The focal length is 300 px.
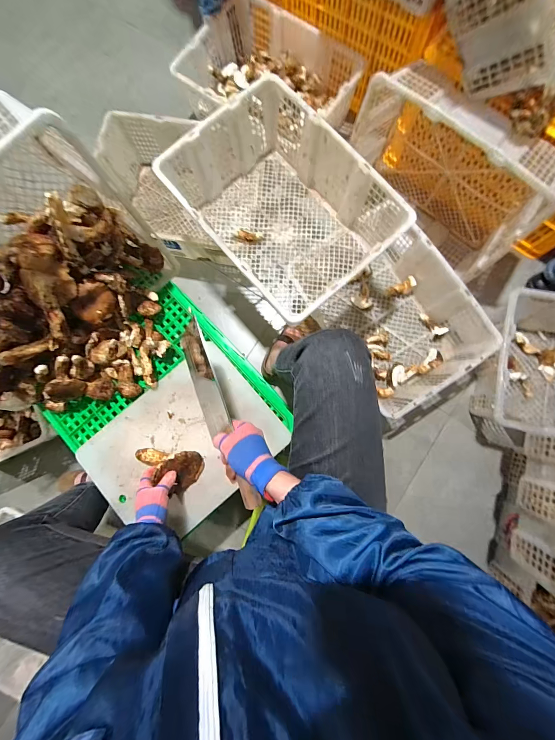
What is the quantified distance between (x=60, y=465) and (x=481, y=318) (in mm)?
1247

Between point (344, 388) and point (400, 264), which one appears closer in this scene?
point (344, 388)

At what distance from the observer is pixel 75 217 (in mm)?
568

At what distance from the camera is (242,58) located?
101.2 cm

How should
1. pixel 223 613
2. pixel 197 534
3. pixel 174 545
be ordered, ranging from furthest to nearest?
pixel 197 534 → pixel 174 545 → pixel 223 613

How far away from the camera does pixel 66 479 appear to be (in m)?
0.84

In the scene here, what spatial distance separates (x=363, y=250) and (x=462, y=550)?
2.767ft

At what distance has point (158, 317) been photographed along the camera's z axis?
691 mm

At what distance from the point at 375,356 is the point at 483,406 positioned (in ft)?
1.05

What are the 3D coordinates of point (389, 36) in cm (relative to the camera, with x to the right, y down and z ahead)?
(30.2, -90.4, 81.7)

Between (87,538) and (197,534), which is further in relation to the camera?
(197,534)

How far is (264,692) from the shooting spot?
189 millimetres

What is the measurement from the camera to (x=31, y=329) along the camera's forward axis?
55.8 centimetres

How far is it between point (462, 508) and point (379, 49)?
1302 millimetres

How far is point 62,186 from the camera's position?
55.9cm

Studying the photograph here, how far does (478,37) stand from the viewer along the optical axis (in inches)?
22.54

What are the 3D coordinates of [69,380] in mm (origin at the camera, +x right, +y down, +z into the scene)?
(-415, 20, 602)

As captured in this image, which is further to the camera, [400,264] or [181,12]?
[181,12]

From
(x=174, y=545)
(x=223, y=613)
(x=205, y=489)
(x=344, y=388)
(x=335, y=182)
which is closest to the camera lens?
(x=223, y=613)

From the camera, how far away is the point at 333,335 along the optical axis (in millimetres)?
443

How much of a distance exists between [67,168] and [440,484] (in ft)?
3.69

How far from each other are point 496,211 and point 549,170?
0.704ft

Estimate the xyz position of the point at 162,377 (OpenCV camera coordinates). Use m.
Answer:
(-0.254, 0.016, 0.668)
